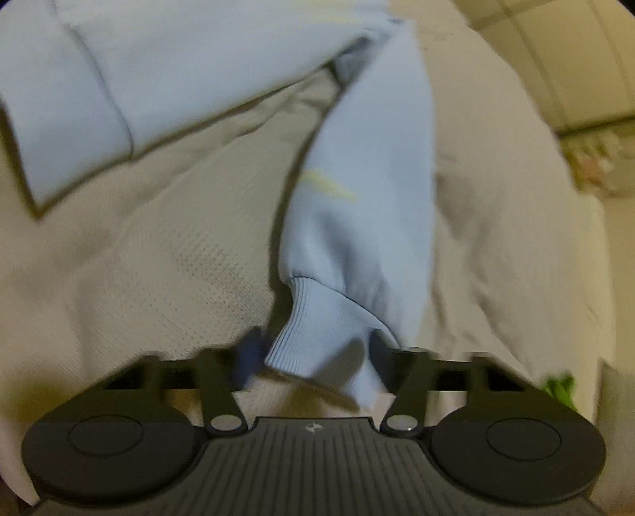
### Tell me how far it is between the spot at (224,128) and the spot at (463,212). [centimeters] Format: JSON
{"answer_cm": 25.8}

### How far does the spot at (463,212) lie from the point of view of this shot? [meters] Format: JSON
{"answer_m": 0.299}

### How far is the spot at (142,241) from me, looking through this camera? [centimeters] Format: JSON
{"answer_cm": 12.5}

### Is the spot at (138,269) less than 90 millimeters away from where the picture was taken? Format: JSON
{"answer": false}

